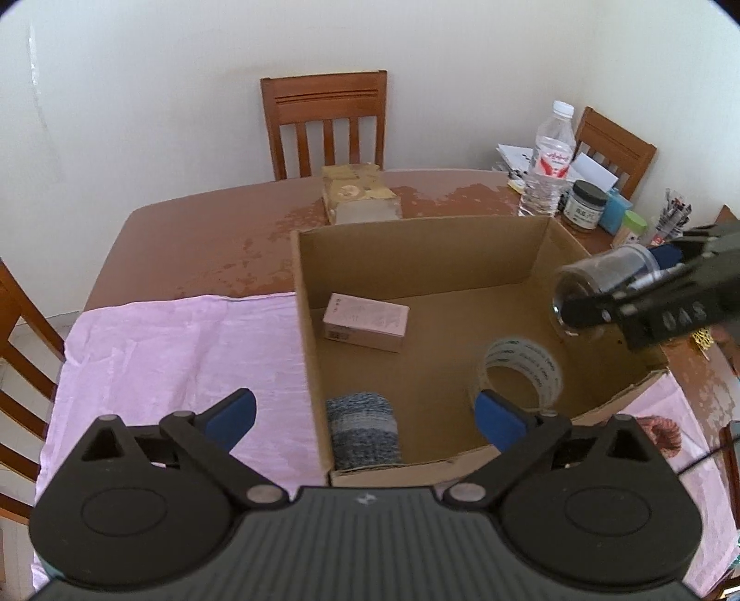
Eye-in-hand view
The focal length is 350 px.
narrower than 0.08 m, the cardboard box near (353,320)?
A: Yes
B: No
A

How long is the cardboard box near (353,320) in reality?
A: 0.13 m
B: 0.08 m
C: 0.23 m
B

Estimate how far from the lens the blue knit cloth near (363,428) is.
A: 0.46 m
B: 0.24 m
C: 0.06 m
D: 0.12 m
B

